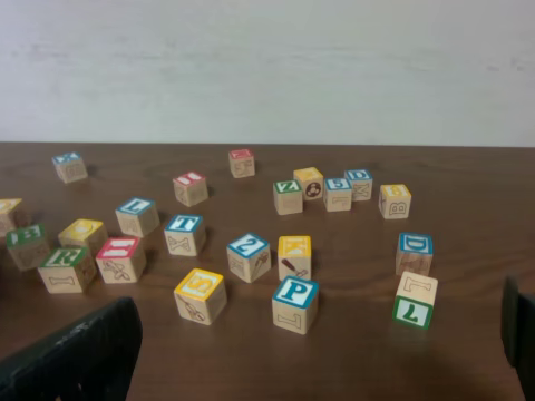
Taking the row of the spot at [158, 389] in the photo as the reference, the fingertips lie above it.
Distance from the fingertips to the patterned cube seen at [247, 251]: 247 mm.
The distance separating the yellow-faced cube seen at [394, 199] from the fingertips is 344 mm.
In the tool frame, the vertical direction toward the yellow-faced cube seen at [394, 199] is down.
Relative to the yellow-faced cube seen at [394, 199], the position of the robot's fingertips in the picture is lower.
